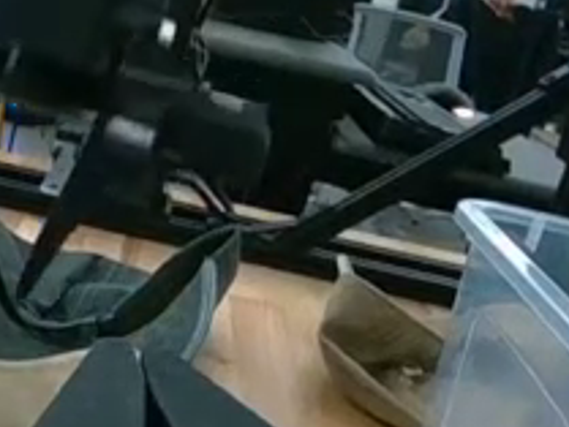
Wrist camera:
The distance from the camera to the spot at pixel (295,9) exceeds that to the spot at pixel (464,425) by 0.613 m.
Between the spot at pixel (505,297) and the spot at pixel (254,232), the distance is 0.332 m.
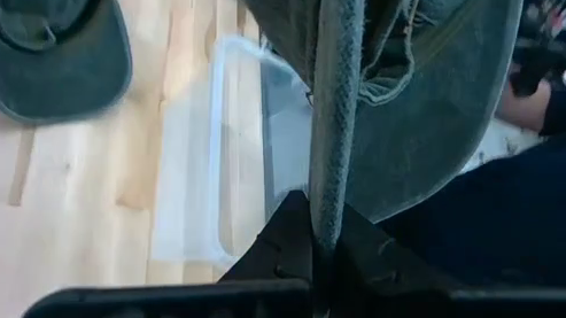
The distance from the camera to the spot at pixel (141,8) exceeds that to the spot at pixel (397,136) by 0.414 m.
Between the spot at pixel (397,136) and the spot at pixel (67,137), the distance is 0.425 m.
